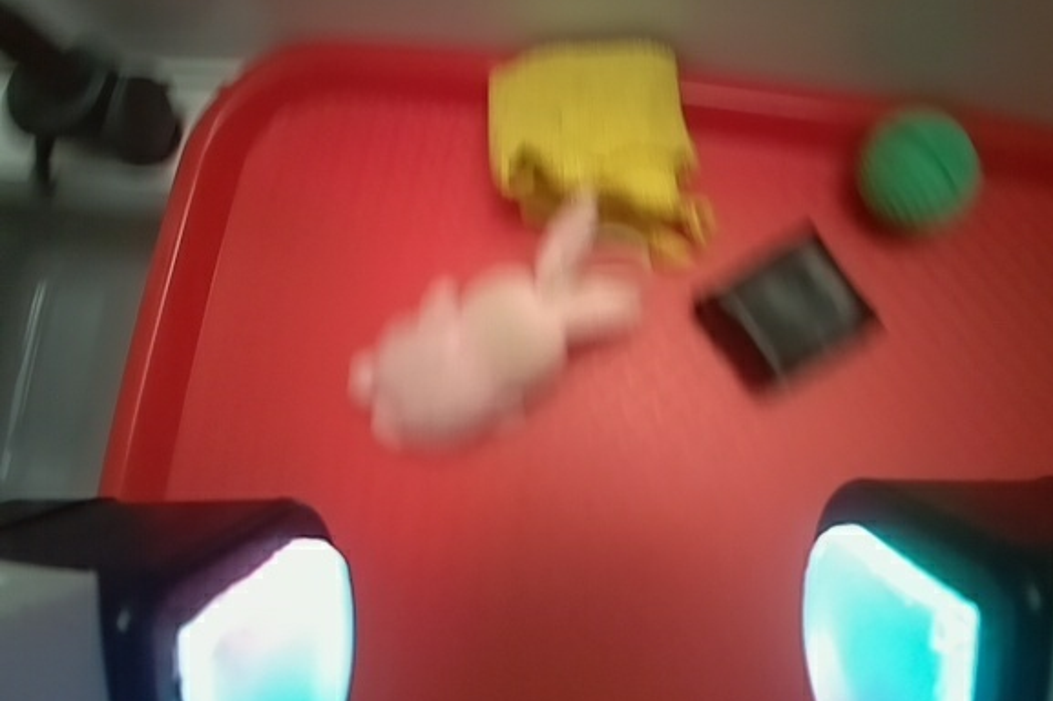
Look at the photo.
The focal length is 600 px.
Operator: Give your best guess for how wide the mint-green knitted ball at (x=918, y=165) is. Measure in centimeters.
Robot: About 4.1 cm
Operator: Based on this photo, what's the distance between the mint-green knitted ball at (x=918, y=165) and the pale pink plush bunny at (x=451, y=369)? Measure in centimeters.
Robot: About 17.5 cm
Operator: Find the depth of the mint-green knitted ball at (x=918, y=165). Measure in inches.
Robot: About 8.0 in
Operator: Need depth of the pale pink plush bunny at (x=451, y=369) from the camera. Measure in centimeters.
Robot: About 19.1 cm
